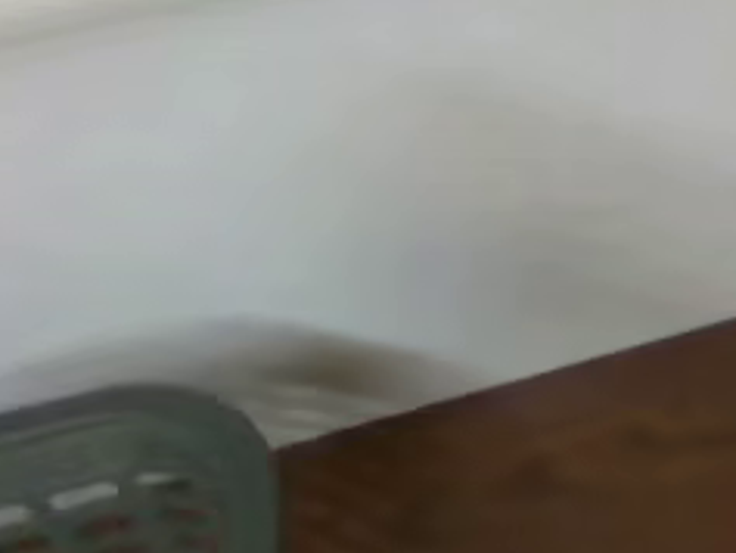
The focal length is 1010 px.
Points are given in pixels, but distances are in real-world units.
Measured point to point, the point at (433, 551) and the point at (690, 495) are 177 mm apart.
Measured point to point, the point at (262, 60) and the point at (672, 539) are 392 mm apart.
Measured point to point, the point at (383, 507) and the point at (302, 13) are 352 mm apart.
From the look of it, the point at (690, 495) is 657 mm from the camera.
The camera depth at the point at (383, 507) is 711 mm.
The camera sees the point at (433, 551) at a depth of 680 mm.
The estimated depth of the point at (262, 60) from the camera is 529 mm.
